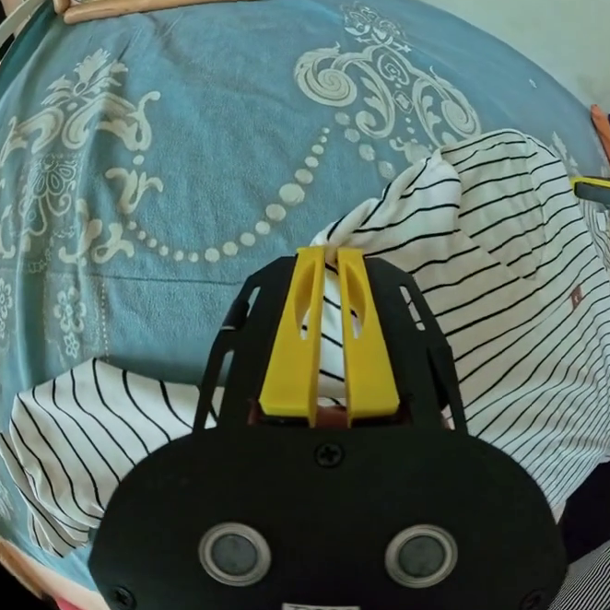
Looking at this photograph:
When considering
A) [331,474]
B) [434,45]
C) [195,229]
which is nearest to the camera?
[331,474]

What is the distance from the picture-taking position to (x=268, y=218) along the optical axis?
11.28 inches

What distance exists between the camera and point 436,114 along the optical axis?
33.3 centimetres

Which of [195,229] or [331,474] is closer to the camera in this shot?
[331,474]

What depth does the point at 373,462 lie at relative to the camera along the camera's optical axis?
0.052 meters

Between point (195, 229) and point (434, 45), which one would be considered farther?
point (434, 45)

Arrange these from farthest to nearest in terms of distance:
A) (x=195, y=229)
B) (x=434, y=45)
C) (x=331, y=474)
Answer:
(x=434, y=45) > (x=195, y=229) > (x=331, y=474)

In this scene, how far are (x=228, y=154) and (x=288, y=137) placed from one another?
0.084 meters

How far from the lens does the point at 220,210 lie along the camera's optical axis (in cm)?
26.9

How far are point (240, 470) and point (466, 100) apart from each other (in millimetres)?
627

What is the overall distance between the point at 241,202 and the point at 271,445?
0.906 ft

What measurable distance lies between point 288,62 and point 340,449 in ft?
1.566

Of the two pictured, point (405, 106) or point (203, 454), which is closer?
point (203, 454)

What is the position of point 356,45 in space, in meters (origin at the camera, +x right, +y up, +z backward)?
(0.084, 0.468, -0.309)

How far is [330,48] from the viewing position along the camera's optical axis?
301 millimetres

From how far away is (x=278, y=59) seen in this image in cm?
28.9

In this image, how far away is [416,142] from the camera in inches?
12.79

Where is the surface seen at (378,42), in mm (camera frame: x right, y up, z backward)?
(133, 500, -315)

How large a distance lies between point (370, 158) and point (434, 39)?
0.457 m

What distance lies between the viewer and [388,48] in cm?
31.9

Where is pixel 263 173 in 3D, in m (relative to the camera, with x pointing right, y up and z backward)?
(-0.054, 0.158, -0.286)

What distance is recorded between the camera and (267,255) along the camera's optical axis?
0.916ft

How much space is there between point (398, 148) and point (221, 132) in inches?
9.95
